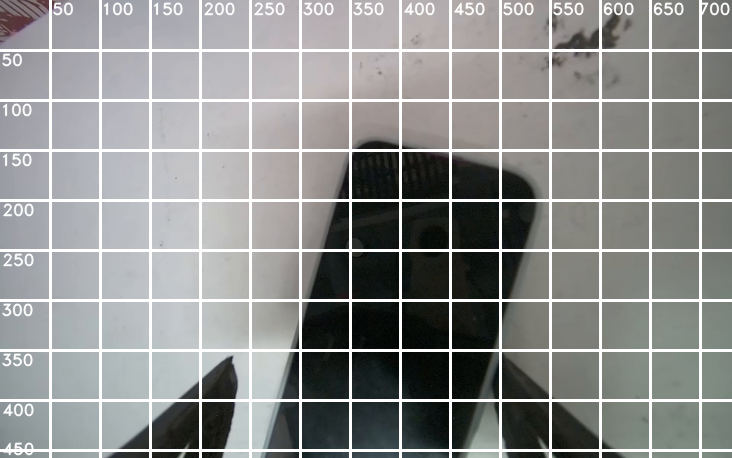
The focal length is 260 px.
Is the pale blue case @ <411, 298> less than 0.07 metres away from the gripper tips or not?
Yes
